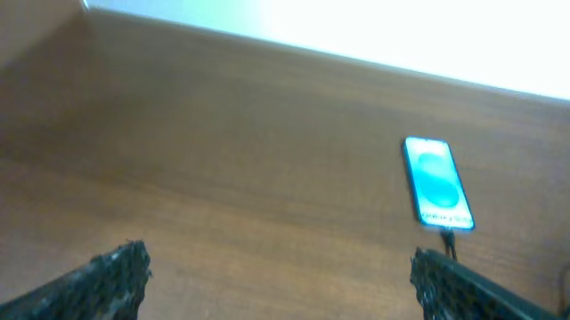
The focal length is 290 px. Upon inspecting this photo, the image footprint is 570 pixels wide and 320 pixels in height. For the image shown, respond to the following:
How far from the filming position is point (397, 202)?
42.2 centimetres

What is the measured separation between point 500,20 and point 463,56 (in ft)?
0.266

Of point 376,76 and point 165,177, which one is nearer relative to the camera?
point 165,177

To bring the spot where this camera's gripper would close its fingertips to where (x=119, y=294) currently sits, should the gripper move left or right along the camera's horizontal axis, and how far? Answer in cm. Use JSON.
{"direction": "left", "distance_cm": 4.6}

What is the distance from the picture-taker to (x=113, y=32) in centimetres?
62.5

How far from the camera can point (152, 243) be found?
34.5 centimetres

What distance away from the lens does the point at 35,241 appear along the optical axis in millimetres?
331

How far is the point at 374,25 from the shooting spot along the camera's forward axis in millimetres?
567

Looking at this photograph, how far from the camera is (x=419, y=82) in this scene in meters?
0.632

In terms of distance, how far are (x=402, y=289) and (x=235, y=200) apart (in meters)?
0.236

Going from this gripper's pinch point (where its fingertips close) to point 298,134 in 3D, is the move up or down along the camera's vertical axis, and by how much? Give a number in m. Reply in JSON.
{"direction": "up", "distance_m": 0.077}

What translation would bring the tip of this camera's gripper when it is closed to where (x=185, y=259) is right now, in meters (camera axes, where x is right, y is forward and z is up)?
(-0.116, 0.242, -0.082)

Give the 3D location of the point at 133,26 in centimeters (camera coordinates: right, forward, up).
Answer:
(-34.5, 64.9, 30.5)

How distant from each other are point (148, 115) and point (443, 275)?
49.3 centimetres

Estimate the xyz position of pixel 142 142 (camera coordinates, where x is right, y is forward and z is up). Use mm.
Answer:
(-218, 440, 27)

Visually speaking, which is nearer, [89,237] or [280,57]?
[89,237]

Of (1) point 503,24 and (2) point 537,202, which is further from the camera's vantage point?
(1) point 503,24

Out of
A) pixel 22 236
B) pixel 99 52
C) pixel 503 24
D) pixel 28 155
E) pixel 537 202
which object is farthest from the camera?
pixel 99 52

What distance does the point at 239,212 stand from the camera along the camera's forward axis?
15.10 inches

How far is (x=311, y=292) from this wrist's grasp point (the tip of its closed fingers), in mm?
264

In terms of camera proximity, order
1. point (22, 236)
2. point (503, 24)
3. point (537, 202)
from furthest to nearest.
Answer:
point (503, 24)
point (537, 202)
point (22, 236)

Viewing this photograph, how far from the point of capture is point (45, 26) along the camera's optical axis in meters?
0.589

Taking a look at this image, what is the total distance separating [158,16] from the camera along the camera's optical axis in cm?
63.9

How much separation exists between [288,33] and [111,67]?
356 millimetres

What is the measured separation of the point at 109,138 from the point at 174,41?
11.71 inches

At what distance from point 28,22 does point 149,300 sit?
602 millimetres

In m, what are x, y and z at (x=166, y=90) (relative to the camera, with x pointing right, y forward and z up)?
(-0.217, 0.523, 0.128)
